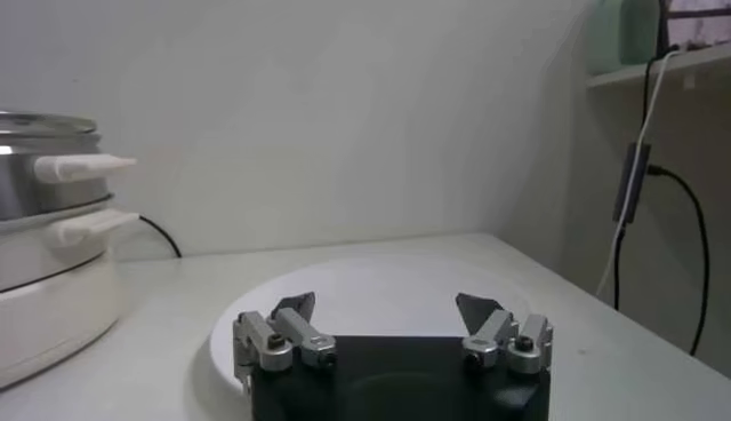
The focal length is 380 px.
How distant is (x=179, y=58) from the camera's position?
60.7 centimetres

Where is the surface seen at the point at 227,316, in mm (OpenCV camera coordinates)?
(-144, 106, 379)

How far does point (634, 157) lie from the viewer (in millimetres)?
556

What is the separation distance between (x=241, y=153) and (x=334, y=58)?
226mm

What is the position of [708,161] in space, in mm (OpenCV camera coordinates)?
(688, -102, 753)

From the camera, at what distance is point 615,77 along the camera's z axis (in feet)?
2.122

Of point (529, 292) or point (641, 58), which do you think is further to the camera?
point (641, 58)

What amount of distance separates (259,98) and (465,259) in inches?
17.03

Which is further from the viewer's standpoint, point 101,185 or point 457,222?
point 457,222

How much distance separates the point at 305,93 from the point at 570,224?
0.581 m

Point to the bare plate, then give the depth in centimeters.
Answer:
(377, 280), 50.6 centimeters

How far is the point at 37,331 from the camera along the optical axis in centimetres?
32.4

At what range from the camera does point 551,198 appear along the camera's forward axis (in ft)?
2.439

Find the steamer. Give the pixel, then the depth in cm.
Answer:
(46, 230), 32.6 cm

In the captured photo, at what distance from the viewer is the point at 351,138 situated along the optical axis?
0.664 m

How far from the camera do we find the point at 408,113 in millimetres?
670

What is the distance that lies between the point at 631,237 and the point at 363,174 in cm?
59.3

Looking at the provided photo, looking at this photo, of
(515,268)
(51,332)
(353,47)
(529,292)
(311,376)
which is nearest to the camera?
(311,376)

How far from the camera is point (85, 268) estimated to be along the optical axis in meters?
0.371
